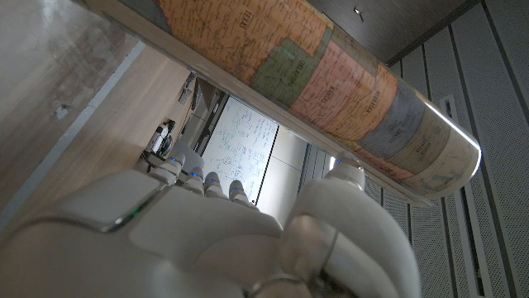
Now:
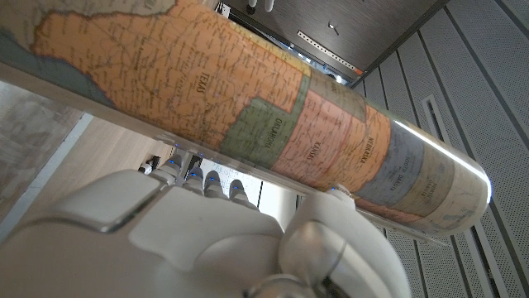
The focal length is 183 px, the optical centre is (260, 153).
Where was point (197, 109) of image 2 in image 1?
[237, 43]
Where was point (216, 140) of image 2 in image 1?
[248, 74]
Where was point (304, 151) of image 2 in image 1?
[320, 94]
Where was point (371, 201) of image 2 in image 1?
[371, 152]
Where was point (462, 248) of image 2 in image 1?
[455, 247]
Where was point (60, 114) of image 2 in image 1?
[115, 46]
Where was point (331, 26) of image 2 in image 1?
[356, 11]
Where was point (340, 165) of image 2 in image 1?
[349, 112]
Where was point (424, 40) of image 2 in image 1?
[454, 34]
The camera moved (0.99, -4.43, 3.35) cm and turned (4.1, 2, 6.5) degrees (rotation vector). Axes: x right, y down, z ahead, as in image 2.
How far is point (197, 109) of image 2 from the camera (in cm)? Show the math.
Match in image 1: (237, 43)
Lens distortion: small, but non-square pixels can throw off triangulation
Estimated depth ≈ 12.7 cm
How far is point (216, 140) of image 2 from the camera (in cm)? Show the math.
Match in image 1: (248, 74)
Lens distortion: small, but non-square pixels can throw off triangulation
Estimated depth ≈ 14.0 cm
